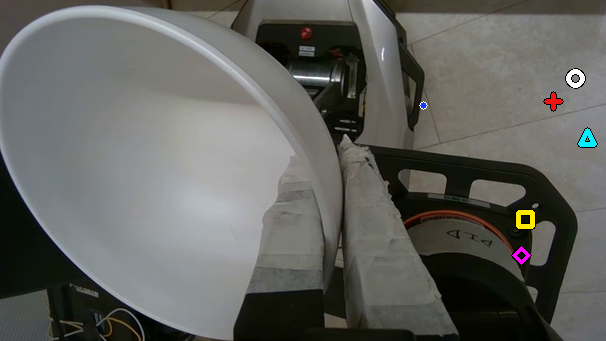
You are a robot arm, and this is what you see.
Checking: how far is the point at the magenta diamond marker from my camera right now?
~10.0 inches
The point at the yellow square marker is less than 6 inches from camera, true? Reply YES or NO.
NO
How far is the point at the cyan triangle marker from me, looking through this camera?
~38.7 inches
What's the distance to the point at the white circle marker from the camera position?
~36.5 inches
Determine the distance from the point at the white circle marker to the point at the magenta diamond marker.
~37.0 inches
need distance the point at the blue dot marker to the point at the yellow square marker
~35.8 inches
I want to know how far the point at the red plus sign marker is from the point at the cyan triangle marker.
~5.9 inches
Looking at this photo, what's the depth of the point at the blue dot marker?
~43.4 inches
